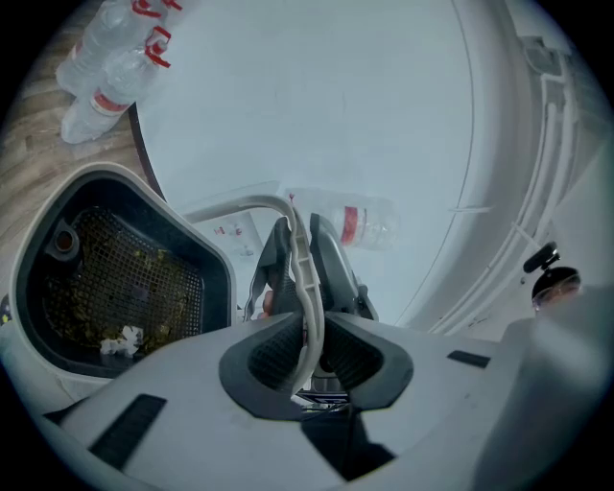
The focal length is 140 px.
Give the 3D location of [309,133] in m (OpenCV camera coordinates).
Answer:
(0.005, -0.497, 0.557)

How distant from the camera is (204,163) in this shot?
581 mm

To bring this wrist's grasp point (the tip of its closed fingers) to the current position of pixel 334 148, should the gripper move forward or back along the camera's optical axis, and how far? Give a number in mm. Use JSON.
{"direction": "forward", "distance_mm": 486}

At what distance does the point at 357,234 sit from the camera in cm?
70.9

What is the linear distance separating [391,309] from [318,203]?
133.1cm

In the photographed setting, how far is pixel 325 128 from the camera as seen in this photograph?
54.9 centimetres

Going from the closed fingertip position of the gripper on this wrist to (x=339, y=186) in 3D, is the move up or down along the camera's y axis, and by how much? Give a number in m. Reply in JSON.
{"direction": "up", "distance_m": 0.345}

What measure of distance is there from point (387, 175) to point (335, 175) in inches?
11.20

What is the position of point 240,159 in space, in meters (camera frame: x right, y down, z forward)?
(-0.322, -0.404, 0.595)

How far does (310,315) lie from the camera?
99 mm

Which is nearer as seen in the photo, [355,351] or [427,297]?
[355,351]

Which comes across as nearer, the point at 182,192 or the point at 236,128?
the point at 236,128

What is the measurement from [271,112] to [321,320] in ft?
2.513

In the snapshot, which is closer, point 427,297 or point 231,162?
point 231,162

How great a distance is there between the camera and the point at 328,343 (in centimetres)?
9.7

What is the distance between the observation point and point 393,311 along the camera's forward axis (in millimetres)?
1318

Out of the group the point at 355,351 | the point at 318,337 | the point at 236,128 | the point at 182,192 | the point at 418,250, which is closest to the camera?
the point at 355,351

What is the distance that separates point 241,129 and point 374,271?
116.3cm

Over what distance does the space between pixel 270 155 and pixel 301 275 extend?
677 millimetres

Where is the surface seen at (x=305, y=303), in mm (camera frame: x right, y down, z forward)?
(-2, 43, 101)

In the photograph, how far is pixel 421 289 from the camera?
3.898 feet

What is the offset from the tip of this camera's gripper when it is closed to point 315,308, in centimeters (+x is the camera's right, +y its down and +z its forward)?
(-0.3, -0.6, -0.9)

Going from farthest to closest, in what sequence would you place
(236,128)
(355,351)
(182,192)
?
(182,192), (236,128), (355,351)

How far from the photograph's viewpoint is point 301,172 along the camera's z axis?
25.47 inches

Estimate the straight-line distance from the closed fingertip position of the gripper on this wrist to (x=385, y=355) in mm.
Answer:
64

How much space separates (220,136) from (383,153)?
0.794 m

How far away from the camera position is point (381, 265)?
964 millimetres
